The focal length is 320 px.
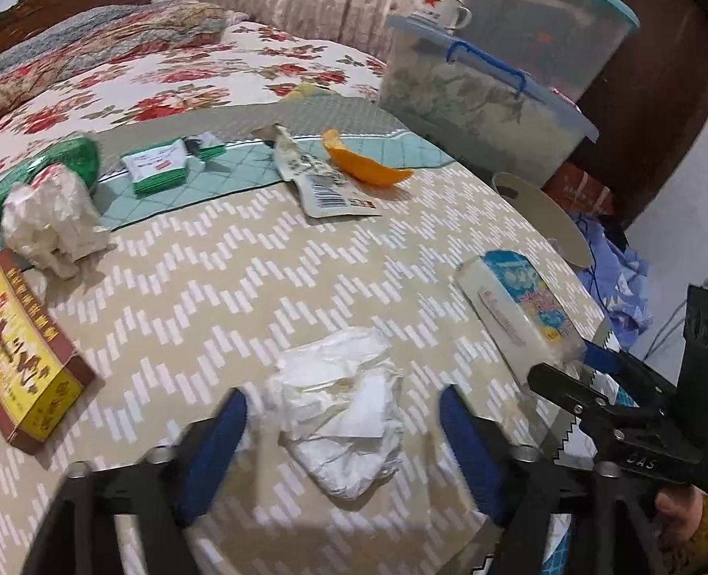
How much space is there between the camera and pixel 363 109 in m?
0.451

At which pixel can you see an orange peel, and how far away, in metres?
(362, 164), 0.264 metres

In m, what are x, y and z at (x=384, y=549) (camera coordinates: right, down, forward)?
(0.015, 0.116, 0.104)

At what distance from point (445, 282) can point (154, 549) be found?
22.7 centimetres

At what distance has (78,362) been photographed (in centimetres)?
9.6

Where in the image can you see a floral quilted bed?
[97,83]

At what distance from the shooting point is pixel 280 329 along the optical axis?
0.162m

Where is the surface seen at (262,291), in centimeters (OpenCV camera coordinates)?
(-5.2, 0.2, 17.4)

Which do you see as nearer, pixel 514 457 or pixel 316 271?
pixel 514 457

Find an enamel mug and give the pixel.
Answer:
[438, 6]

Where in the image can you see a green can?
[75,156]

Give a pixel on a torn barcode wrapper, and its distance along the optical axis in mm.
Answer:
(321, 182), 233 mm

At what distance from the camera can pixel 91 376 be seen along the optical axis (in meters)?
0.107

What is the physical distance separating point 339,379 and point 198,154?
0.222 meters

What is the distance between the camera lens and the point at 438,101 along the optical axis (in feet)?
1.749

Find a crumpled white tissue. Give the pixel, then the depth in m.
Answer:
(341,425), 0.115 m

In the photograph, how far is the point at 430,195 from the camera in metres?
0.315

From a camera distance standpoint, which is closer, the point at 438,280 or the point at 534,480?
the point at 534,480

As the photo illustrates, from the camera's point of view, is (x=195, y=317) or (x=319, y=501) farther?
(x=195, y=317)

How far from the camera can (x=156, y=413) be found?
113mm

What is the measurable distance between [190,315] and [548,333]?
0.709ft

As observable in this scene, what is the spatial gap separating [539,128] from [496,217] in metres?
0.306

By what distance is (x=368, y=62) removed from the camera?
0.994 m
